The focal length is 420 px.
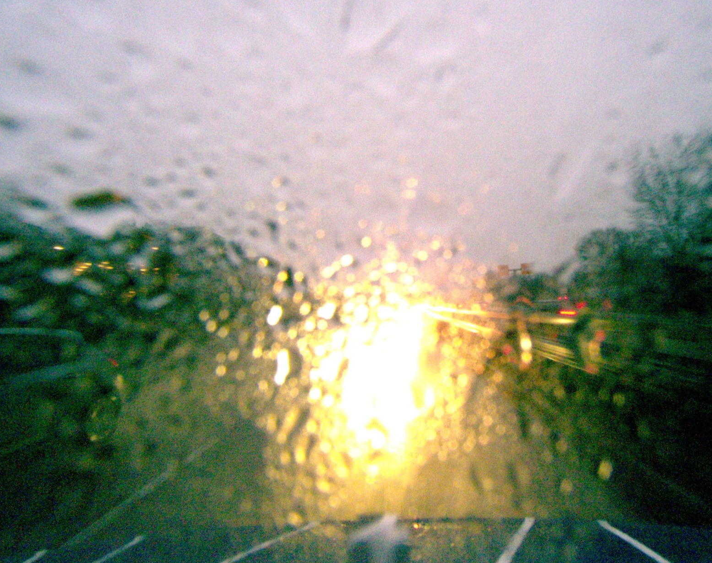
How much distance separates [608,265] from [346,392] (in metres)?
62.6

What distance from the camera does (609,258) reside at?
64.6 m

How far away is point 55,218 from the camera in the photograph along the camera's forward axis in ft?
92.9

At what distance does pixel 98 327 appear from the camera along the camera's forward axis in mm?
27767

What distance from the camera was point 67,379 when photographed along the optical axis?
15.8ft

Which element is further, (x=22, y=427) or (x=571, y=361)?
(x=571, y=361)

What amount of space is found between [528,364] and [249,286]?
62815 millimetres

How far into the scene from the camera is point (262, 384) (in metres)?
9.57

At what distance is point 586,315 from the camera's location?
17092mm

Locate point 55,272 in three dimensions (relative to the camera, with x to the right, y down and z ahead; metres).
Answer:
(-16.97, -0.35, 25.35)

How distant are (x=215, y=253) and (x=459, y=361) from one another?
39.1 metres

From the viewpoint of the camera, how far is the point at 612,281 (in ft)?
183

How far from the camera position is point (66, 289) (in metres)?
27.9

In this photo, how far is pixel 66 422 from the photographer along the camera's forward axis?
4638 millimetres

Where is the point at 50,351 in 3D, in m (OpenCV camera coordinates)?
(-3.35, 0.80, 4.86)

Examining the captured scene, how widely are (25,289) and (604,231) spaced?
70321mm

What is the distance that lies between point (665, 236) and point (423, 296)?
33.8 m

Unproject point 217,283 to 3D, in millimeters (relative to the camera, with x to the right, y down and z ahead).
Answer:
(-14338, 377, 45131)

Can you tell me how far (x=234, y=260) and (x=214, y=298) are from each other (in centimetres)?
779

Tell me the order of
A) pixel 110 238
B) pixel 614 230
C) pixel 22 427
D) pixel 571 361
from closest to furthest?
1. pixel 22 427
2. pixel 571 361
3. pixel 110 238
4. pixel 614 230

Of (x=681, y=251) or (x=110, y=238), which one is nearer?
(x=110, y=238)

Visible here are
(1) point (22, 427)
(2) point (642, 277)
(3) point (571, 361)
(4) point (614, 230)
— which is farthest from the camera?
(4) point (614, 230)

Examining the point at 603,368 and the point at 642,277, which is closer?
the point at 603,368
